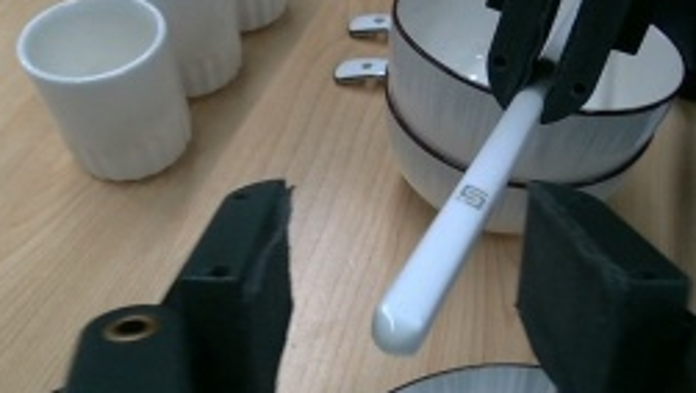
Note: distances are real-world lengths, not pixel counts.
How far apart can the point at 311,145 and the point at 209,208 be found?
0.065 meters

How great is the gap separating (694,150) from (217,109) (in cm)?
26.2

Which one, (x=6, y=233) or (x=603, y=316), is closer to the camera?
(x=603, y=316)

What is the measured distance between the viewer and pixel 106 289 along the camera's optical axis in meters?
0.264

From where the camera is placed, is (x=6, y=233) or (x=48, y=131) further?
(x=48, y=131)

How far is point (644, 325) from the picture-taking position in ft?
0.243

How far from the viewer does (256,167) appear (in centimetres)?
31.1

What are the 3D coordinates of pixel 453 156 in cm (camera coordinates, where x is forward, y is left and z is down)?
(22.8, -4.0, -1.5)

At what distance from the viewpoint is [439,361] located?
0.243m

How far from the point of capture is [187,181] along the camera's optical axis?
0.999 feet

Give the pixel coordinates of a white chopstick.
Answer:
[458, 220]

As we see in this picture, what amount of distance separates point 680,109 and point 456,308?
197 mm

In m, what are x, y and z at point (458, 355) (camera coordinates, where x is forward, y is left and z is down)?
(0.244, -0.046, 0.066)

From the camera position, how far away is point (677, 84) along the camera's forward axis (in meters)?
0.213

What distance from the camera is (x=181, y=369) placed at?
66 mm

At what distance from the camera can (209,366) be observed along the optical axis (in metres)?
0.078

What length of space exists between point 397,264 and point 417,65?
9.6 centimetres

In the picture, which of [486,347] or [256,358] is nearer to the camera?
[256,358]
